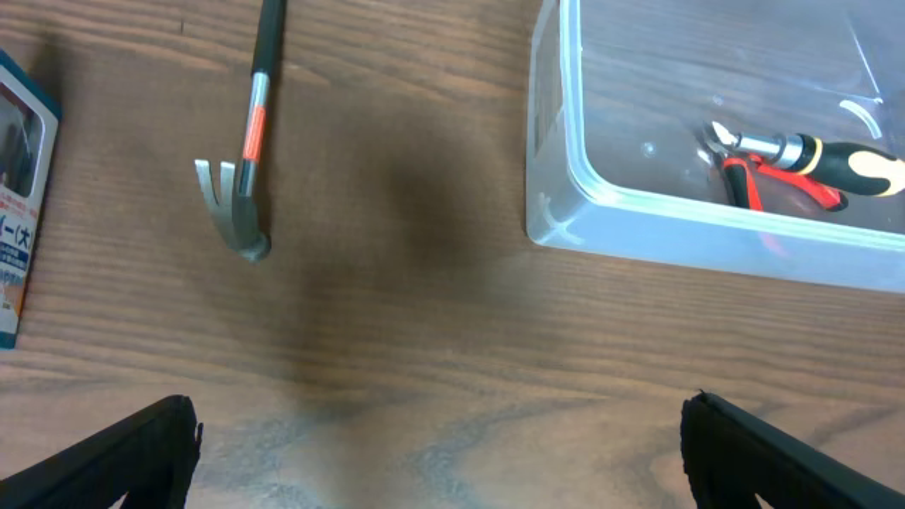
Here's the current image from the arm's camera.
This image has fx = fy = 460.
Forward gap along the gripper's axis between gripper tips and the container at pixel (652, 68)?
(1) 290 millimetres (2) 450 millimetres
1

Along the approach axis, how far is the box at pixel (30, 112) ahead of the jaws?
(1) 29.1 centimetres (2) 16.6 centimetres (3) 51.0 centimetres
2

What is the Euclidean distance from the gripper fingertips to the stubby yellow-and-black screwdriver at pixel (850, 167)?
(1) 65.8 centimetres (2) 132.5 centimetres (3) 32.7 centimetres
3

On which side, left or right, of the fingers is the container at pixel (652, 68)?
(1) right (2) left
1

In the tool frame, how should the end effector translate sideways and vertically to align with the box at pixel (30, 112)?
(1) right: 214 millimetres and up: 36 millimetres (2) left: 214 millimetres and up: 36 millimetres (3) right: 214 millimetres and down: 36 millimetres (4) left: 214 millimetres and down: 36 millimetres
2

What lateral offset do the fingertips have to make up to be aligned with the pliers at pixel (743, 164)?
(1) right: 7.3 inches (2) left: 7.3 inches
1

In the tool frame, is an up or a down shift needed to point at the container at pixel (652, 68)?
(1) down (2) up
2

